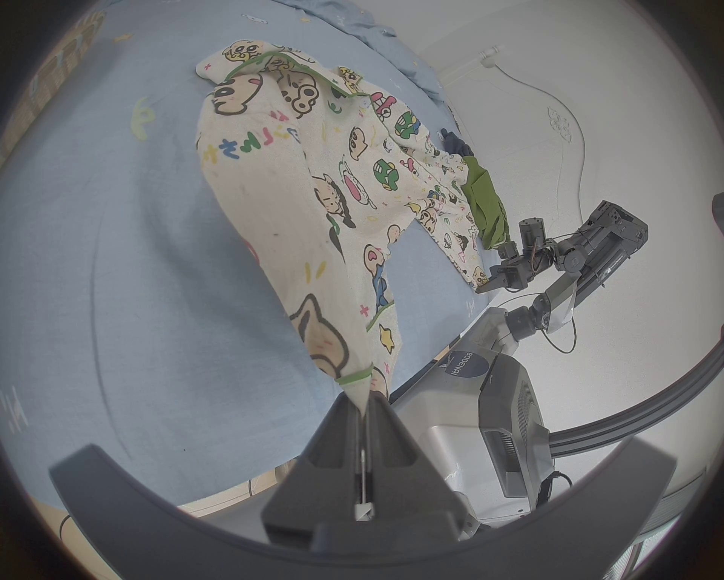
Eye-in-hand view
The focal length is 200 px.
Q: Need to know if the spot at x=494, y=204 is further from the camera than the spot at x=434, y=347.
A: yes
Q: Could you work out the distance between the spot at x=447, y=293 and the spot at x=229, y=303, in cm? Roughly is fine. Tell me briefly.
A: Around 30 centimeters.
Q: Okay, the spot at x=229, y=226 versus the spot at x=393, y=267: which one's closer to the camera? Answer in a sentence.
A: The nearer one is the spot at x=229, y=226.
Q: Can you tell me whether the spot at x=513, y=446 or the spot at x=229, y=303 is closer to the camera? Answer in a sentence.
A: It looks like the spot at x=229, y=303 is nearer.
